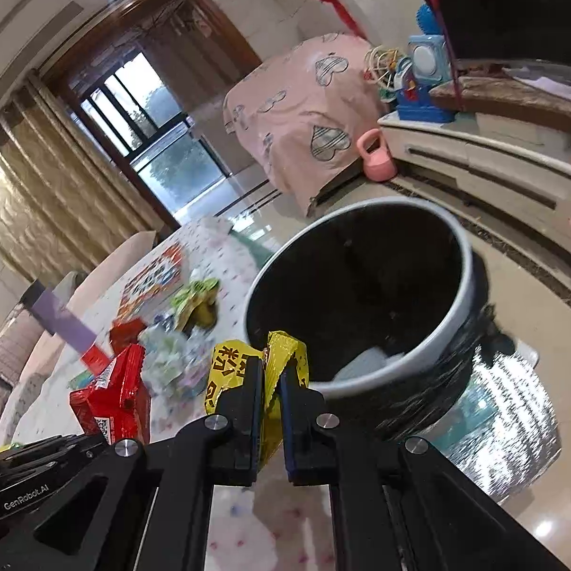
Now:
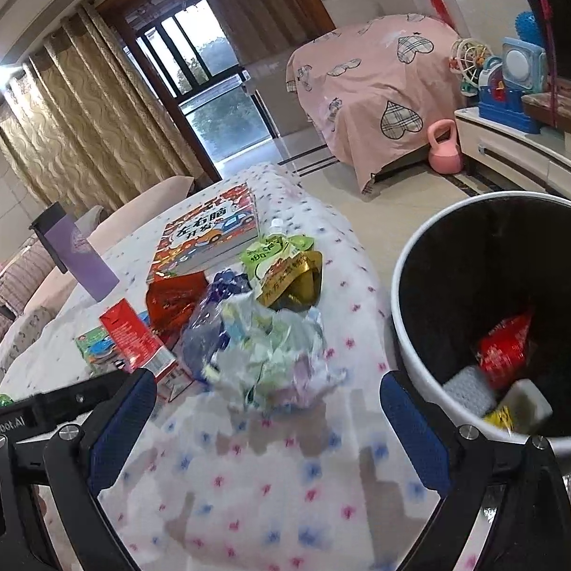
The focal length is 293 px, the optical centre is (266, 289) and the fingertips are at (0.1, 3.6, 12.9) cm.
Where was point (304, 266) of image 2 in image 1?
[199, 301]
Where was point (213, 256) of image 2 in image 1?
[156, 305]
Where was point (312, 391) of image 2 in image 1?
[188, 374]
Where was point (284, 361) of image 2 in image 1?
[173, 360]
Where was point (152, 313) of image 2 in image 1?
[114, 352]
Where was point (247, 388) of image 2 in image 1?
[161, 380]
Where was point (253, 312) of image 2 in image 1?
[158, 336]
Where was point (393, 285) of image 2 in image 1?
[245, 304]
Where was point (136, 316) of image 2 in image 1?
[105, 355]
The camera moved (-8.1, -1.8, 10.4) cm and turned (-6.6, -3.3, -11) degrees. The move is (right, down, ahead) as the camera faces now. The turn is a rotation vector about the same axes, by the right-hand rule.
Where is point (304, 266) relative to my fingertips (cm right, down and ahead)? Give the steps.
Match in image 1: (199, 301)
Lens distortion: small
With the camera's turn undone = (199, 301) rotated by (6.6, 3.3, 11) degrees = (218, 256)
Parallax in x = 218 - 304 = -86 px
Pixels from centre = 218 - 266 = -48 px
Depth = (focal length · move right - pixels from centre · move ahead) / parallax = (293 · (-8.1) - (-48) · 10.4) / (-86) = (-2373.3 - (-499.2)) / (-86) = -1874.1 / (-86) = 21.8 cm
Right of the camera = (x - centre x) · depth / focal length = (304 - 266) · 21.8 / 293 = 2.8 cm
Down from the camera = (y - centre y) · depth / focal length = (266 - 289) · 21.8 / 293 = -1.7 cm
From the fingertips = (right, down, depth) - fingertips = (2.8, -1.7, 21.8) - (0.1, 3.6, 12.9) = (2.7, -5.3, 8.9) cm
Between the fingers? no
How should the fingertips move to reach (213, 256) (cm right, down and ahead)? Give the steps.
Match in image 1: (156, 305)
Lens distortion: too large to triangulate
Estimated depth ≈ 33.6 cm
Right of the camera = (x - centre x) · depth / focal length = (213 - 266) · 33.6 / 293 = -6.1 cm
Down from the camera = (y - centre y) · depth / focal length = (256 - 289) · 33.6 / 293 = -3.8 cm
From the fingertips = (right, down, depth) - fingertips = (-6.1, -3.8, 33.6) - (0.1, 3.6, 12.9) = (-6.2, -7.4, 20.7) cm
Between the fingers? no
